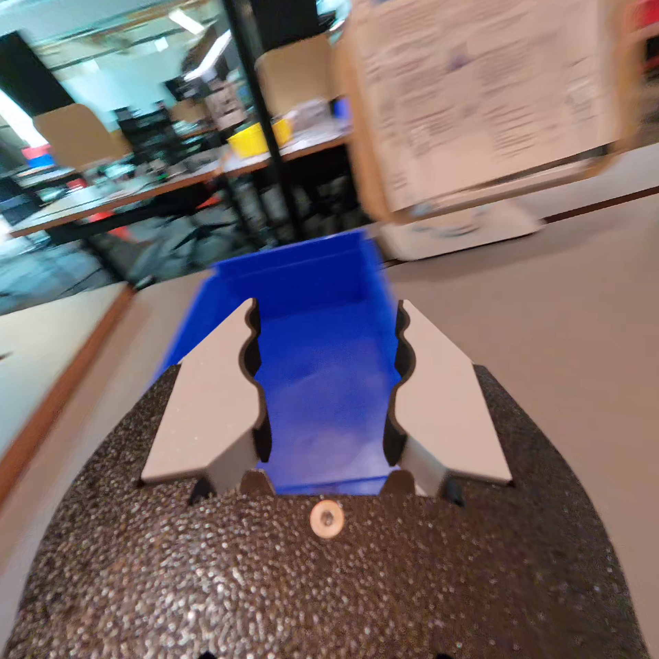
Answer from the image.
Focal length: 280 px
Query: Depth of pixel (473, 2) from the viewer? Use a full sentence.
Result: From the viewpoint of this photo, pixel (473, 2) is 311 mm away.
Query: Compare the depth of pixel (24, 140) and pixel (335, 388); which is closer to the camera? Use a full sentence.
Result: In the comparison between pixel (24, 140) and pixel (335, 388), the closer to the camera is pixel (335, 388).
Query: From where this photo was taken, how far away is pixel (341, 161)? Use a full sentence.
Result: Pixel (341, 161) sits 1520 mm from the camera.
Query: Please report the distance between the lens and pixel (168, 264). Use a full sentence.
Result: Seen from the camera, pixel (168, 264) lies at a depth of 2474 mm.
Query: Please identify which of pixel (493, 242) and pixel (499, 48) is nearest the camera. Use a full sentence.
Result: When pixel (493, 242) and pixel (499, 48) are compared by distance to the camera, the closer is pixel (499, 48).
